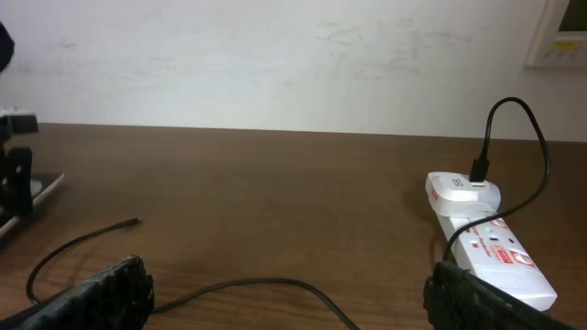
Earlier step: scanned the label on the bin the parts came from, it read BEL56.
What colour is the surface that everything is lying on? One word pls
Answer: Brown
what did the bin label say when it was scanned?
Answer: The bin label read BEL56.
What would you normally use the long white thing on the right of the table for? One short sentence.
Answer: It's used to power several electrical devices from one outlet.
Which of the pale wall at <274, 55> and pixel <333, 174> is at the greater distance from the camera?
Answer: the pale wall at <274, 55>
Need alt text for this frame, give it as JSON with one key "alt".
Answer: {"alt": "A white power strip with a black cable plugged in, lying on a brown table against a pale wall"}
